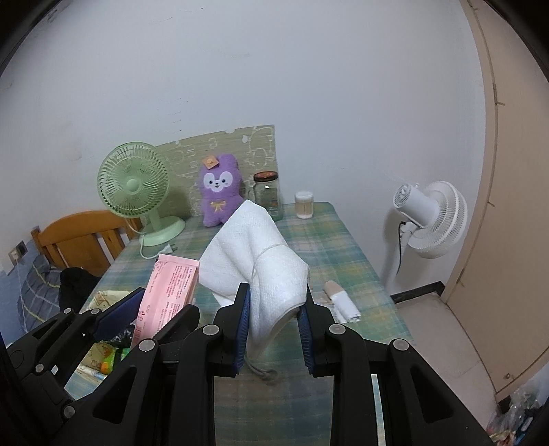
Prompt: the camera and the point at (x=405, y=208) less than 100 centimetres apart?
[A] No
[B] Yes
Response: B

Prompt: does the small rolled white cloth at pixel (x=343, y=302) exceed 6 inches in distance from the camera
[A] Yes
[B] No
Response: A

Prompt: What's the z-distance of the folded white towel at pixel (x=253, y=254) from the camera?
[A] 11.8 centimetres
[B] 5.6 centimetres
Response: A

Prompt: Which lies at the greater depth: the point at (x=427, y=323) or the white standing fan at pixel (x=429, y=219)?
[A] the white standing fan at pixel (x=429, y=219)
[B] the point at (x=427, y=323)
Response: B

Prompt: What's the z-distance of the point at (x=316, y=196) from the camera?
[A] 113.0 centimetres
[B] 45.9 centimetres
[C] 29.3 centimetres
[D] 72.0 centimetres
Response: D

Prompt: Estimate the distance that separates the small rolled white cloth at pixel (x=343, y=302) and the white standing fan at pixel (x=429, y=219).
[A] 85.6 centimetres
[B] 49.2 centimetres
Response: B

